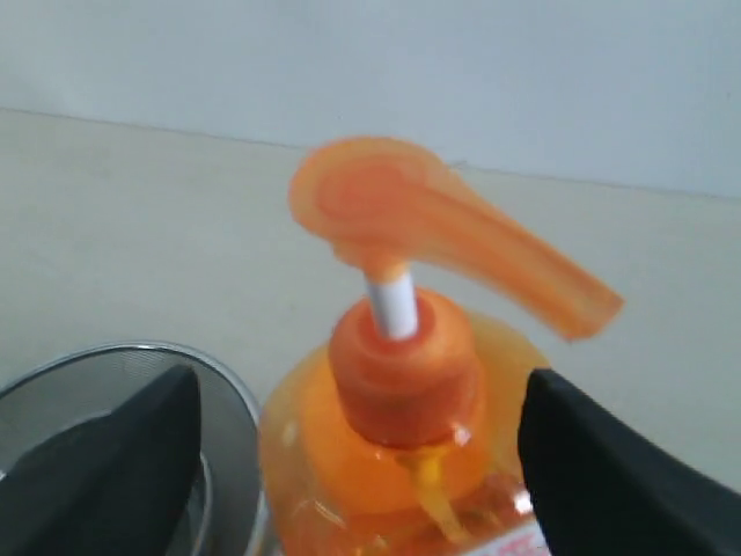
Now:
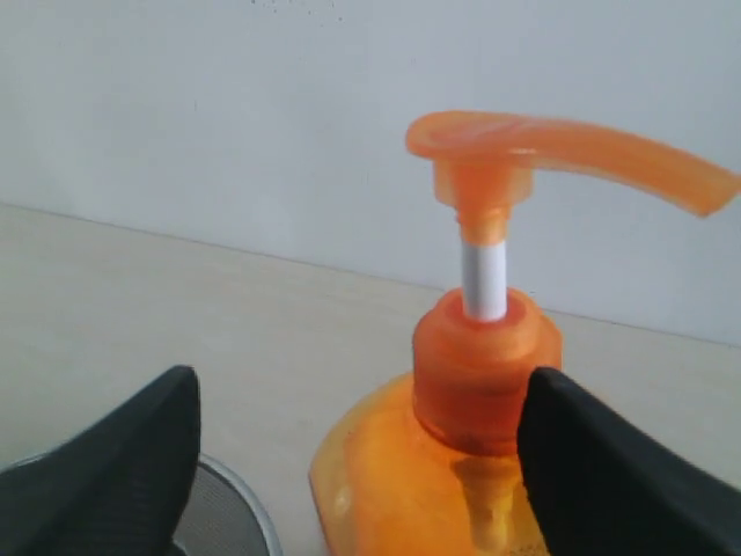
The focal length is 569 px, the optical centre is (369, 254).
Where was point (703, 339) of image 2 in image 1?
[678, 192]
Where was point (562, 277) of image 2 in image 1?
[539, 142]
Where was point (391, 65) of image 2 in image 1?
out of view
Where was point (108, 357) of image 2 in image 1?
[107, 259]
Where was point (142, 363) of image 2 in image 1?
[140, 263]
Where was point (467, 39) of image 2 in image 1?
out of view
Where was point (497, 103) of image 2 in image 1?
out of view
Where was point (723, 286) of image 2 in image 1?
[698, 139]
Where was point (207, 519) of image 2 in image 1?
[207, 407]
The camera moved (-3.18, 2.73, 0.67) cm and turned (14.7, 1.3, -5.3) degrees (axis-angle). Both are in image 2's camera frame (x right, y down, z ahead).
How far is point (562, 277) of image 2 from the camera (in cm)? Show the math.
Match in image 1: (539, 142)
Lens distortion: small
With the camera's turn undone = (539, 142) rotated by (-14.7, -1.3, 5.3) degrees = (526, 305)
Disparity in x = 526 − 562 = -36 px
Pixels from centre = 526 − 369 = 157 px
Depth = (focal length × move right − pixels from centre × move ahead) / disparity = (569 × (-3.18) − 157 × 0.67) / (-36) = (-1809.42 − 105.19) / (-36) = -1914.61 / (-36) = 53.2 cm
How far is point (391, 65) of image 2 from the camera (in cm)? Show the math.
Match in image 1: out of view, so can't triangulate
Depth by eye ≈ 47.4 cm
